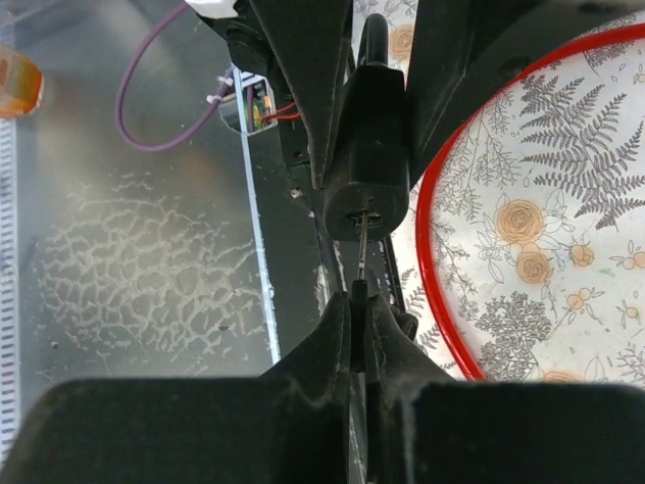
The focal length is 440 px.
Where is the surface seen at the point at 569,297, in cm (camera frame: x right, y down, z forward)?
(20.3, 4.6, 34.3)

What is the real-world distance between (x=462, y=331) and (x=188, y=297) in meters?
0.284

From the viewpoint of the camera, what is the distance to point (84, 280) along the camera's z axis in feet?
1.768

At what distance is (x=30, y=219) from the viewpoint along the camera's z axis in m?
0.591

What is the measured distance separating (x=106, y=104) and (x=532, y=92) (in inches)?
19.63

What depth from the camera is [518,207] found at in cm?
37.1

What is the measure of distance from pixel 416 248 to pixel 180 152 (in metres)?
0.297

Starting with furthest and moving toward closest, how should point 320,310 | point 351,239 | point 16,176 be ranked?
point 16,176 → point 320,310 → point 351,239

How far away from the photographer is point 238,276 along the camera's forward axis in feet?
1.511

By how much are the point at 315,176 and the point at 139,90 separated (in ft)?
1.583

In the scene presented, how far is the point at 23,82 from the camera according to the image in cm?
59.3

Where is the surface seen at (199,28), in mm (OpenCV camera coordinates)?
(-145, -255, 542)

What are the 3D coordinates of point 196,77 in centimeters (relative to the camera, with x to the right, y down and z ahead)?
(-14.5, -19.2, 53.0)

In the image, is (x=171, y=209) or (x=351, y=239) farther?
(x=171, y=209)

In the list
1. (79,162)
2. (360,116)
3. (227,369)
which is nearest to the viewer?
(360,116)

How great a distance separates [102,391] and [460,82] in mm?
107

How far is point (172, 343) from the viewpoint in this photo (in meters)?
0.476

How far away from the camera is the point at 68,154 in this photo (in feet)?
1.923

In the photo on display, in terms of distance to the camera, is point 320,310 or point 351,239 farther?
point 320,310

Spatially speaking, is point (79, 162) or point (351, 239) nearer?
point (351, 239)

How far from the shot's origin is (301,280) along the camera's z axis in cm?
43.3

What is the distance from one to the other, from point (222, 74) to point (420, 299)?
33.9 cm

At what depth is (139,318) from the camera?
0.499m
